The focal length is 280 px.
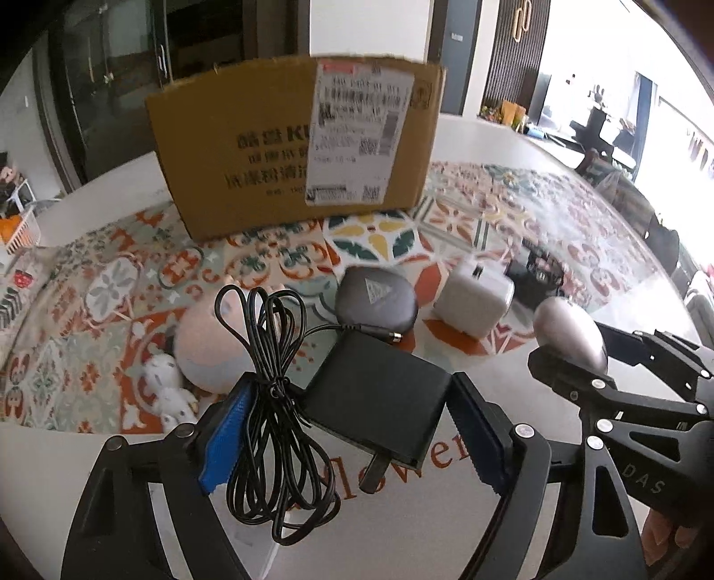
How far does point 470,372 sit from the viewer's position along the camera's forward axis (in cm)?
16.9

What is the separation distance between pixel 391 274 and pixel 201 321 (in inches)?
4.91

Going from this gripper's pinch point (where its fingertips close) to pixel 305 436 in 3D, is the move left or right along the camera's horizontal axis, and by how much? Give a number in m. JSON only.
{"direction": "left", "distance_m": 0.019}

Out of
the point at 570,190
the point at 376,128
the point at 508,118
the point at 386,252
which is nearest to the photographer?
the point at 376,128

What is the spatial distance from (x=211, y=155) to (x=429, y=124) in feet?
0.580

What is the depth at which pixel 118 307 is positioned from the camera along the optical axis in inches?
7.27

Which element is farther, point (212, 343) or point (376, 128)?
point (376, 128)

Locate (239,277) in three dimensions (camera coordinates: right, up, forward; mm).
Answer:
(-92, 21, 207)

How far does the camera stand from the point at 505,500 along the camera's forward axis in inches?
1.77

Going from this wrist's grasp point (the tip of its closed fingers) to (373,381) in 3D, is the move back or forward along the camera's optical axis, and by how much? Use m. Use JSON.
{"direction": "back", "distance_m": 0.031}

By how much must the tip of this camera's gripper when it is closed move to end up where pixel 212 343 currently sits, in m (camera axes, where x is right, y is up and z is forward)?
(-0.080, 0.012, 0.009)

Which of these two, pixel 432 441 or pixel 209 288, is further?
pixel 209 288

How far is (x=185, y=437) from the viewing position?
64 millimetres

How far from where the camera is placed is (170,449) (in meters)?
0.058

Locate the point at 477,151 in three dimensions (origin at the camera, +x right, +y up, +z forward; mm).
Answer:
(225, 277, 410)

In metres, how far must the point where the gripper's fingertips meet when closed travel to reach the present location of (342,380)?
0.032

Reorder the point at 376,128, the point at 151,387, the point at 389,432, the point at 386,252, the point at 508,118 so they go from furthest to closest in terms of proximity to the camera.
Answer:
the point at 508,118 → the point at 386,252 → the point at 376,128 → the point at 151,387 → the point at 389,432

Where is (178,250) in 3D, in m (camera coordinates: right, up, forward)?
(-0.174, 0.053, 0.228)

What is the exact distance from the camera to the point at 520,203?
0.309 metres

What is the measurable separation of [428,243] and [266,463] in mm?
217

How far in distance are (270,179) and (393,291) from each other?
0.135 metres

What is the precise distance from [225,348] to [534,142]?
85.0 centimetres

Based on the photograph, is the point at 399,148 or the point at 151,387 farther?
the point at 399,148

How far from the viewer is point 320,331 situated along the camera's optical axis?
0.602 feet

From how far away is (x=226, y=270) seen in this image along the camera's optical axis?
212mm

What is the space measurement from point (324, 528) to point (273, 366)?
0.097 metres

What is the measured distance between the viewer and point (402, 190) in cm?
24.3
